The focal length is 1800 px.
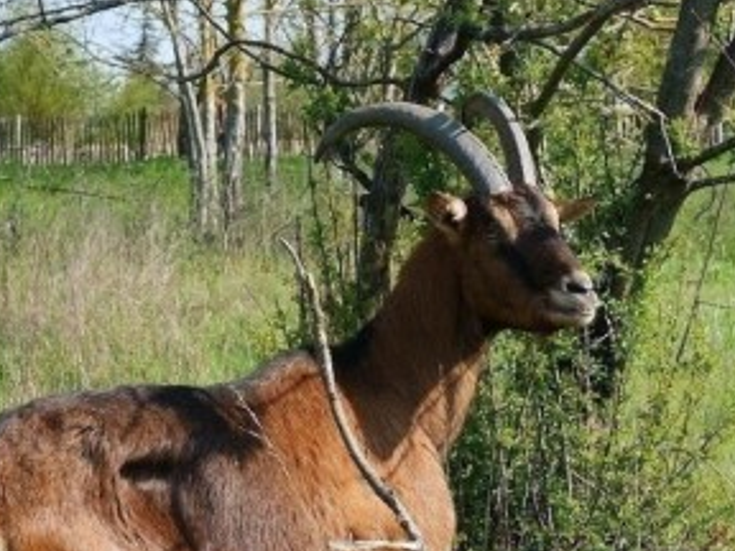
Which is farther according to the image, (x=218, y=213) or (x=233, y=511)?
(x=218, y=213)

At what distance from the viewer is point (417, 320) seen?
523 centimetres

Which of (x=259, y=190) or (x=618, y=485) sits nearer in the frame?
(x=618, y=485)

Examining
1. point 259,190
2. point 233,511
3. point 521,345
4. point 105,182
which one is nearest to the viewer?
point 233,511

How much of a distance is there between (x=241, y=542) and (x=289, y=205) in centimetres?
978

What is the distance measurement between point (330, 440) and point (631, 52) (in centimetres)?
272

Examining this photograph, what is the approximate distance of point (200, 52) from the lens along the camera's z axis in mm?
19510

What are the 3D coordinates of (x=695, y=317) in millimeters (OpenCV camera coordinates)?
(1029, 132, 5646)

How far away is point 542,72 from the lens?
5.94 meters

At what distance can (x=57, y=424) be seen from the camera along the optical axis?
4536 millimetres

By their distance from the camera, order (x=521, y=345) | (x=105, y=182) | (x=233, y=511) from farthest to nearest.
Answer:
(x=105, y=182), (x=521, y=345), (x=233, y=511)

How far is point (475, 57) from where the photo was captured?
5705 mm

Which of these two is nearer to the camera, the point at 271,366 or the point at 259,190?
the point at 271,366

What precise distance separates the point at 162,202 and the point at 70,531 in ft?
44.0

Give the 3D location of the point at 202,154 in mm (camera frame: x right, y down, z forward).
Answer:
(-1861, -1366, 20483)

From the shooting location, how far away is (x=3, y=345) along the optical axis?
1033cm

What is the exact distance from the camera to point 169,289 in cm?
1157

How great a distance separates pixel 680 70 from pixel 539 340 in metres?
1.22

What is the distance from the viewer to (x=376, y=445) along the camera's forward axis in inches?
199

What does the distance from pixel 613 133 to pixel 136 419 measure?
2109 mm

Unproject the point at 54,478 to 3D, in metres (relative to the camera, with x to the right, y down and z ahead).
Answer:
(-0.77, 0.50, 4.40)

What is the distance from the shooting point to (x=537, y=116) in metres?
5.71

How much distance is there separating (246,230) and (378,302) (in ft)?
27.0
